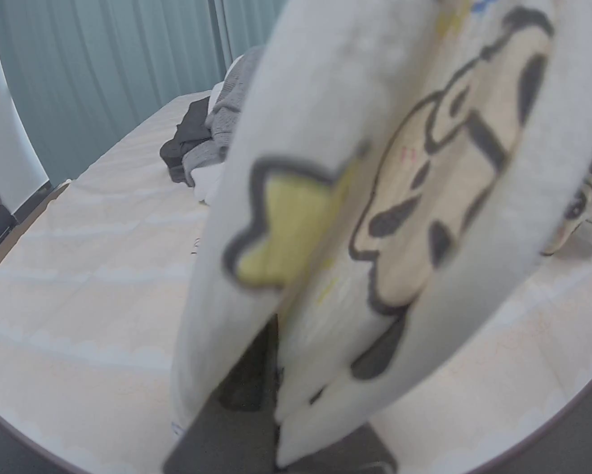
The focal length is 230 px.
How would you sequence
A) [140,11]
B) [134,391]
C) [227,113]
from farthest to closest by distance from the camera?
[140,11], [227,113], [134,391]

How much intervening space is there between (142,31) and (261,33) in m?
0.685

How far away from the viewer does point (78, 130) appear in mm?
1074

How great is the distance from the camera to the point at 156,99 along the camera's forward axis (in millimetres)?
1096

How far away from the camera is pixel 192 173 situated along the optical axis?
23.6 centimetres

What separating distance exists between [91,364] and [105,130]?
170.0 cm

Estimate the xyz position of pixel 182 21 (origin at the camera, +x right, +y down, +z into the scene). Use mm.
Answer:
(-600, -1130, 821)

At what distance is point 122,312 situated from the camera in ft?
0.525

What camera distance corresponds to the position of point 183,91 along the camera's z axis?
1.105 meters

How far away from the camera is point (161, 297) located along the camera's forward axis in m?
0.172

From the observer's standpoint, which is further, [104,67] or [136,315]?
[104,67]

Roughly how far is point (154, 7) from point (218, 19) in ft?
1.245

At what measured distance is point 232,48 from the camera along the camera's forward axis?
0.985 m

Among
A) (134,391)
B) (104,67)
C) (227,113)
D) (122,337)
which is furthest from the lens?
(104,67)

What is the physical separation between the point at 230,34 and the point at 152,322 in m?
1.403

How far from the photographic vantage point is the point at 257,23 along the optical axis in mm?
919

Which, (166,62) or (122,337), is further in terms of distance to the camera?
(166,62)

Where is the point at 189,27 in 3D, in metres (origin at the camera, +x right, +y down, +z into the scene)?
(-0.562, -1.103, 0.855)

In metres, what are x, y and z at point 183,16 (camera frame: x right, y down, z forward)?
(-0.592, -1.150, 0.803)

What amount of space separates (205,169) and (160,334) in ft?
0.548

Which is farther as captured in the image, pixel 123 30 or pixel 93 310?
pixel 123 30

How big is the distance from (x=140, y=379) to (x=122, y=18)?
1634 mm

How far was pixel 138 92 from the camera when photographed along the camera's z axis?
104.2 centimetres
